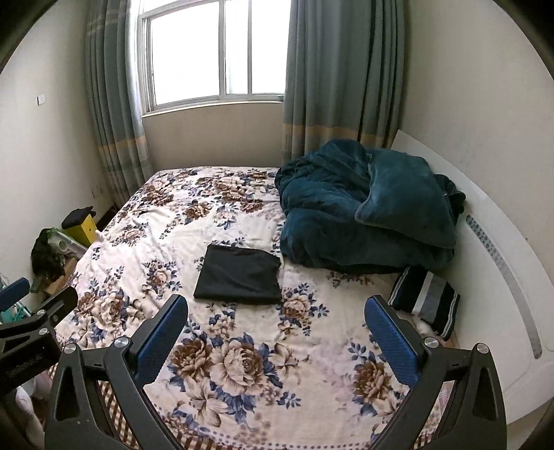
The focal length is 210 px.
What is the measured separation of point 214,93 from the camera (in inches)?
61.82

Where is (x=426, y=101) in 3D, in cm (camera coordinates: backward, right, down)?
(-91.5, 98.0, -87.3)

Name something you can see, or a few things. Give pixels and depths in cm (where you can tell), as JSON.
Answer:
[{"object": "crumpled dark teal blanket", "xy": [364, 215], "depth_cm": 72.3}, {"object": "floral bedspread", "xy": [166, 222], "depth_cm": 108.5}, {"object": "white headboard", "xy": [492, 249]}, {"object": "black garment", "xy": [240, 274], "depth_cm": 82.0}]

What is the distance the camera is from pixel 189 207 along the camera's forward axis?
118.5 cm

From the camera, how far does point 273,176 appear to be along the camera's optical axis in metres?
1.446

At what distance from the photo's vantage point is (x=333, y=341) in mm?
641

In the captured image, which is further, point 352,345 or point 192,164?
point 192,164

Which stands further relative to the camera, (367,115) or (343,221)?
(367,115)

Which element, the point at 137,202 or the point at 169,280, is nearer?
the point at 169,280

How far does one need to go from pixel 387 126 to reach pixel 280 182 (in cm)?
102.3

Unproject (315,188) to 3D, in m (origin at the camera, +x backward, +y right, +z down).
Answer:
(-0.909, 0.182, -0.212)

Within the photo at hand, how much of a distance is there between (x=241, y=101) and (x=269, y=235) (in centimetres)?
122.3

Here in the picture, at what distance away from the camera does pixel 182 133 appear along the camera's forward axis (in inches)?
65.39

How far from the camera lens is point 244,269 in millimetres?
844

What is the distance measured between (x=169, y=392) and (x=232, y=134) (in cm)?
178.1

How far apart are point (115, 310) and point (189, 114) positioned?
1615mm

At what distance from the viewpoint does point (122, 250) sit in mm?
912

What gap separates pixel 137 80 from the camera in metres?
1.268
